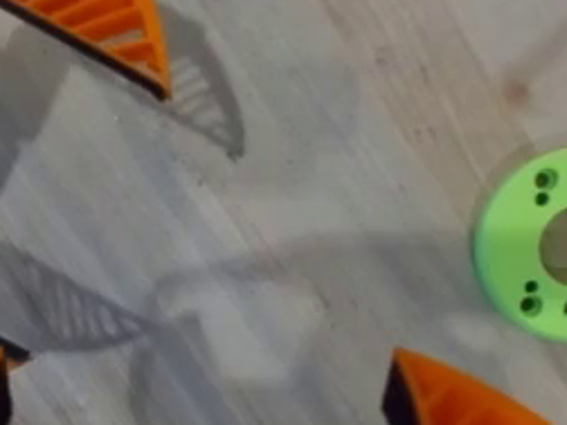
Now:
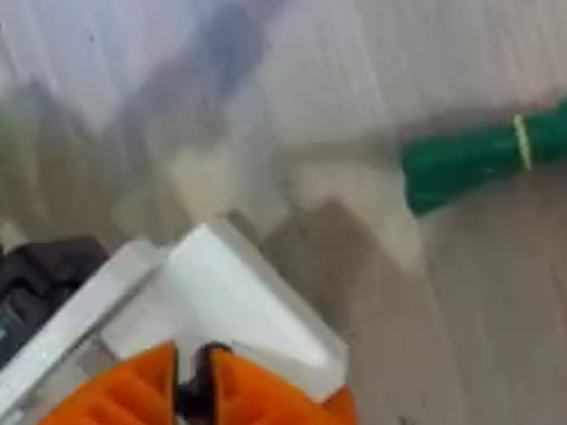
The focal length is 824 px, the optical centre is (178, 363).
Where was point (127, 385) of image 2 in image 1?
moved
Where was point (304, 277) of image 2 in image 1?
hidden
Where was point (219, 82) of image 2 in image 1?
out of view
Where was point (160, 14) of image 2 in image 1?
out of view
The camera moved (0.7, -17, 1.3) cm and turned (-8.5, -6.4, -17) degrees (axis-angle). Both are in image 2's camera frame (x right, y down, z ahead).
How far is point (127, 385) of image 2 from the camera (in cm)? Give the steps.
Same point in image 1: it moved, so can't triangulate
Depth by eye ~ 18.0 cm
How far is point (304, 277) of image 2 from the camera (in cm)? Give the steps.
Same point in image 1: hidden, so can't triangulate
Depth by eye ~ 37.1 cm
